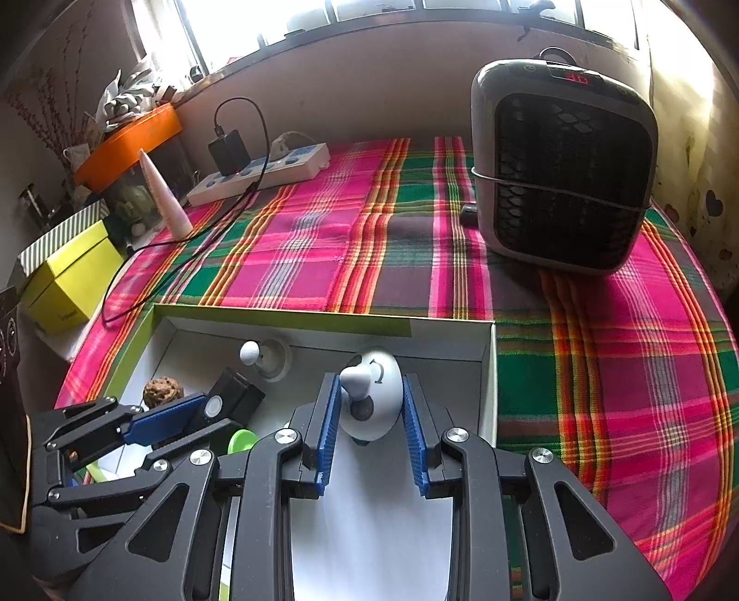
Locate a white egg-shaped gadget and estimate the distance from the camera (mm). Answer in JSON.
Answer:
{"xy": [374, 398], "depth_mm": 109}

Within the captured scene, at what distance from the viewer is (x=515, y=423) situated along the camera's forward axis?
0.115 m

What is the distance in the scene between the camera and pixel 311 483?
0.212 feet

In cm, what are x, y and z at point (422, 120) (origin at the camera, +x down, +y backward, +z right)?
(-30.5, -37.7, 8.9)

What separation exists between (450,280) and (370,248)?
69 millimetres

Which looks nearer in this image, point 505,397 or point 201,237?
point 505,397

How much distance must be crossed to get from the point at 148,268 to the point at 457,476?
0.423 m

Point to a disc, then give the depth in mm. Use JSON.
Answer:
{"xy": [253, 353], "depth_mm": 135}

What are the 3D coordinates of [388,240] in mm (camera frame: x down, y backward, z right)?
(-54, -216, 16)

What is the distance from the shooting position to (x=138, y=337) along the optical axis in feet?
0.552

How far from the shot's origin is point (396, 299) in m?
0.179

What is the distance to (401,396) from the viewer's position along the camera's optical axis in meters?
0.110

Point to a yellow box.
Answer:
(69, 278)

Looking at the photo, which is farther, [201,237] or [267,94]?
[267,94]

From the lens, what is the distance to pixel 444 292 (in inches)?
6.86

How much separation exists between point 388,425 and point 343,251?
5.80 inches

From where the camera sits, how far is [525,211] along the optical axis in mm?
140

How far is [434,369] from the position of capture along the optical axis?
14.1 cm

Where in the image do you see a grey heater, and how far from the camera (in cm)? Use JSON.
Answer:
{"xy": [561, 167], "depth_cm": 10.9}

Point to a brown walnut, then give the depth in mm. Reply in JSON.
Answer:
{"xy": [160, 389], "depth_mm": 139}

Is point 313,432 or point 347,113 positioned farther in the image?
point 347,113

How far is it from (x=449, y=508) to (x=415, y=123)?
48.2 centimetres
